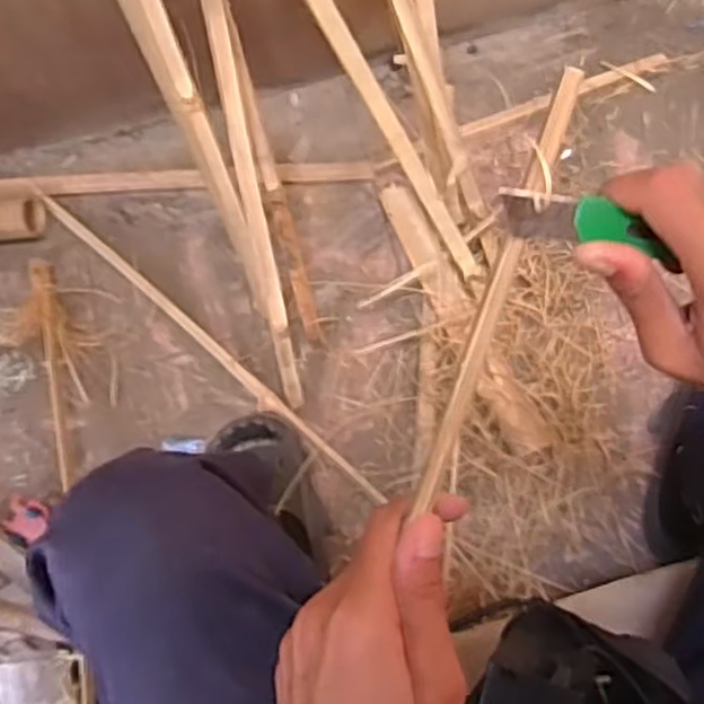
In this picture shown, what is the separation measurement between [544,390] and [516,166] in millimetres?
352

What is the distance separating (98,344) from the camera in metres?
1.125

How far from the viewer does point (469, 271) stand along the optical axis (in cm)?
95.2

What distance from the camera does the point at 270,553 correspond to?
52.9cm

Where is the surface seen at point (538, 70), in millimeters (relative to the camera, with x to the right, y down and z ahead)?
(279, -422, 1152)

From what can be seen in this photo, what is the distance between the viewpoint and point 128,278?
1.144 meters

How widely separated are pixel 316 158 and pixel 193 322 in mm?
276

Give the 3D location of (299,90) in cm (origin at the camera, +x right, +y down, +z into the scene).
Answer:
(-7.3, -38.6, 119.4)

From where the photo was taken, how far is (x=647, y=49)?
1110 mm

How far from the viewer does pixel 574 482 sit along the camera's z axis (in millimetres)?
956

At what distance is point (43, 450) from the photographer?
3.647ft

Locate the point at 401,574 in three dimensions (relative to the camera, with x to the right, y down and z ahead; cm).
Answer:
(2.3, 9.0, 34.6)

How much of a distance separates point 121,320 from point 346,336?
0.296 m

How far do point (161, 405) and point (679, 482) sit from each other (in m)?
0.637

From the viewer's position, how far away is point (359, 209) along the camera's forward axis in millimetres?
1091

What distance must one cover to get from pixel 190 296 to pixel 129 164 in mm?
233

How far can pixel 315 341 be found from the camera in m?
1.063

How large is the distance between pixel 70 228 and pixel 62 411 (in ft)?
0.813
